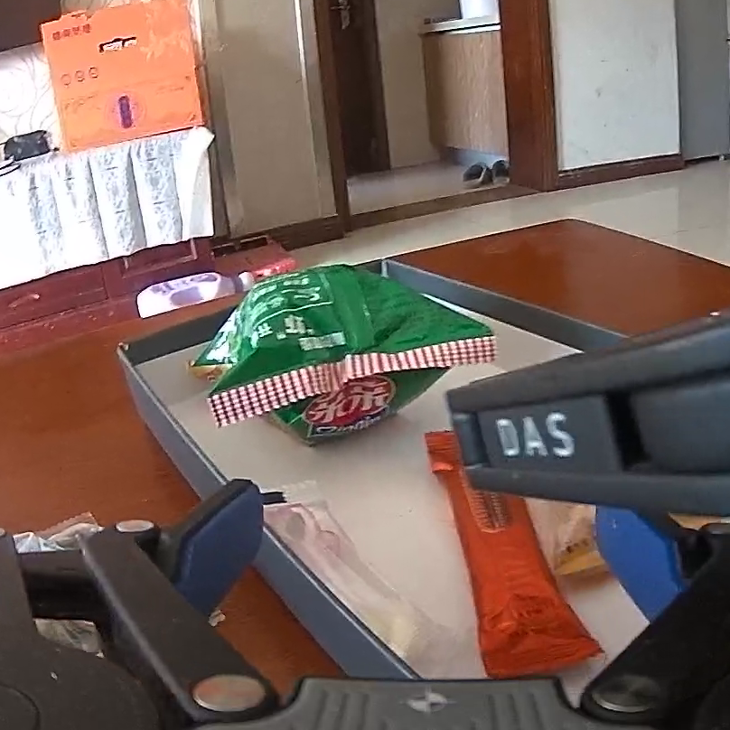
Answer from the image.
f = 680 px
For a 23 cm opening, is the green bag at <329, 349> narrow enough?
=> Yes
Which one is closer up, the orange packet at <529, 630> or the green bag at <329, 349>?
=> The orange packet
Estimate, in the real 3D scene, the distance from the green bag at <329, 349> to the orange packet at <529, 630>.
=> About 13.9 cm
